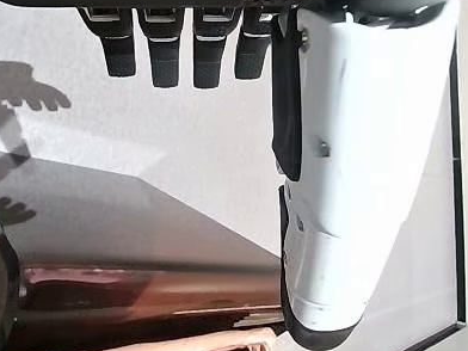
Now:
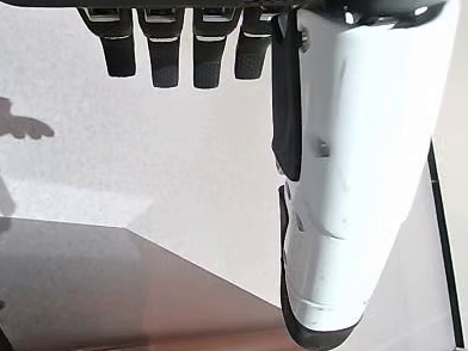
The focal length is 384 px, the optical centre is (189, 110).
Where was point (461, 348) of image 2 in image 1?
[462, 322]
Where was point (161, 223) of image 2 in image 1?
[172, 176]
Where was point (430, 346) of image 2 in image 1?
[431, 317]
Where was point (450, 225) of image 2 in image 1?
[467, 203]
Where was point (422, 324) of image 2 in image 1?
[425, 296]
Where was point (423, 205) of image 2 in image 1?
[440, 182]
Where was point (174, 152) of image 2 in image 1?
[189, 108]
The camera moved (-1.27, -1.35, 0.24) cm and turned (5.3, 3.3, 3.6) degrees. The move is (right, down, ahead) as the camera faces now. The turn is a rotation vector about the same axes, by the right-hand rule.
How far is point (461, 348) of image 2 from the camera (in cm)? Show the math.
Match in image 1: (462, 322)
Lens distortion: small
With the camera's turn undone = (462, 322) rotated by (-5.3, -3.3, -3.6) degrees = (457, 343)
Disparity in y = 343 - 348 = -5 px, too small to triangulate
Depth by eye: about 136.3 cm
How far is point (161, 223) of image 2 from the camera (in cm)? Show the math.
Match in image 1: (172, 176)
Lens distortion: small
With the camera's turn undone = (172, 176) rotated by (-5.3, -3.3, -3.6) degrees = (155, 215)
Disparity in y = 215 - 223 = -8 px, too small to triangulate
Depth by eye: about 69.0 cm
